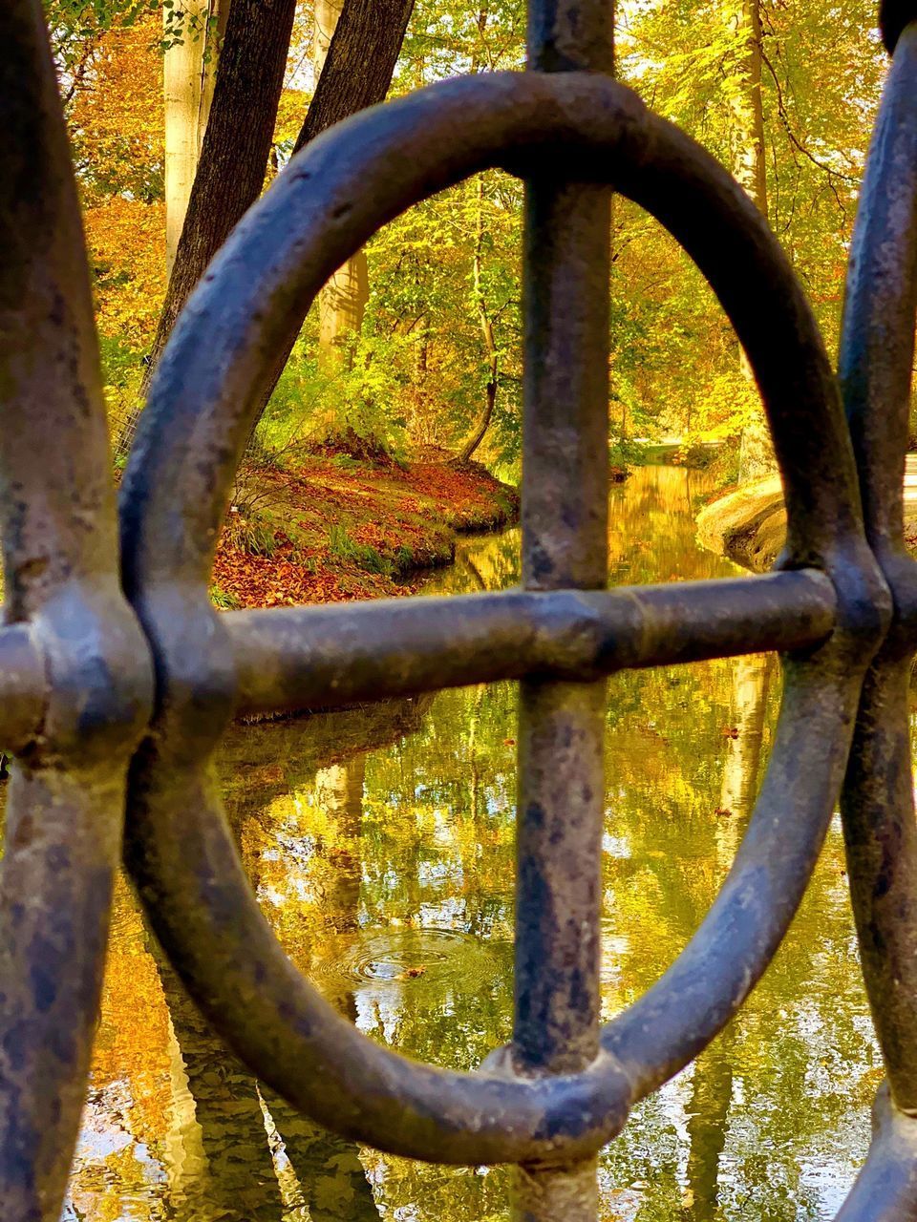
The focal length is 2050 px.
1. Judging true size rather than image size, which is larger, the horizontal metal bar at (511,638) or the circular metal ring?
the circular metal ring
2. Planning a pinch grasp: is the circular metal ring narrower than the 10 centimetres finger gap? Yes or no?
no
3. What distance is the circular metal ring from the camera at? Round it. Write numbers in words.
forty-five centimetres
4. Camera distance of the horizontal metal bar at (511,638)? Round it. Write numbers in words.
forty-six centimetres
